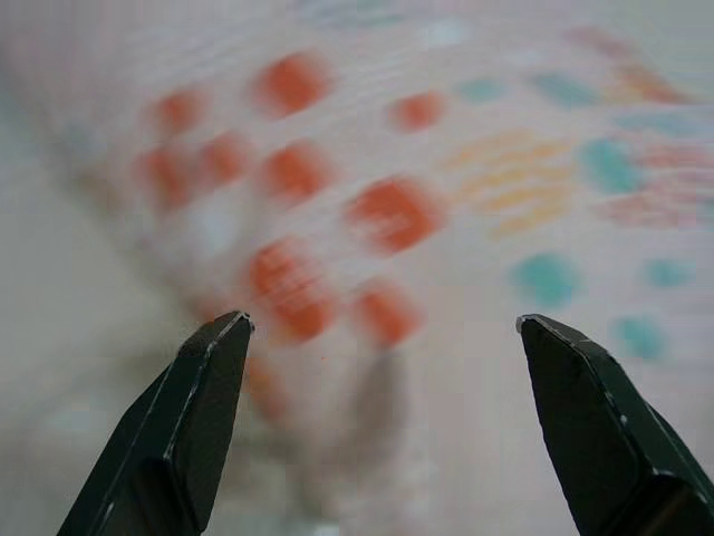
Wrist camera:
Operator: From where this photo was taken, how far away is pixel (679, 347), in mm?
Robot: ~194 mm
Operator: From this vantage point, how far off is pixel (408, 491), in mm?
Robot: ~177 mm
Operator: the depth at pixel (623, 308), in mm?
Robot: ~191 mm
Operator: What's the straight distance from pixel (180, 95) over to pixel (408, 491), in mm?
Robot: ~213 mm
